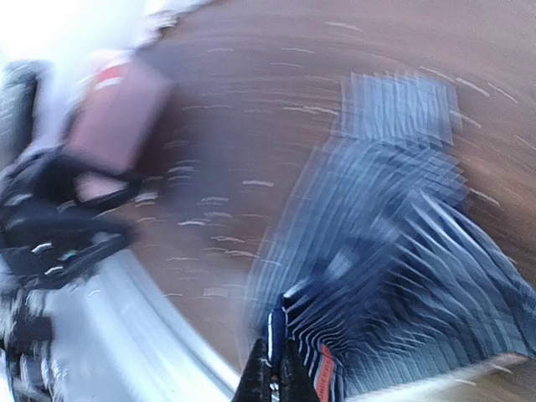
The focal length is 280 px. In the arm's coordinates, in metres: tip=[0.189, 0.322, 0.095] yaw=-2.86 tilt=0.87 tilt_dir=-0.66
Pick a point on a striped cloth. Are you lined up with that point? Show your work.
Striped cloth: pixel (391, 291)
Spot straight below the gripper: (354, 316)
Error right in the picture ≈ 0.022 m
Error up in the picture ≈ 0.014 m
Picture right, in the arm's axes = (cos(yaw), sin(yaw)) = (cos(-2.86), sin(-2.86)) = (-0.961, -0.278)
Picture up, in the arm's axes = (-sin(yaw), cos(yaw)) = (0.278, -0.961)
Move = error right * picture right + error up * picture up = 0.022 * (-0.961, -0.278) + 0.014 * (0.278, -0.961) = (-0.017, -0.020) m
New position = tip + move = (0.189, 0.322) + (-0.017, -0.020) = (0.172, 0.302) m
Distance to move = sqrt((-0.017)^2 + (-0.020)^2) = 0.026 m
Lined up (within 0.02 m)? 0.026 >= 0.02, so no
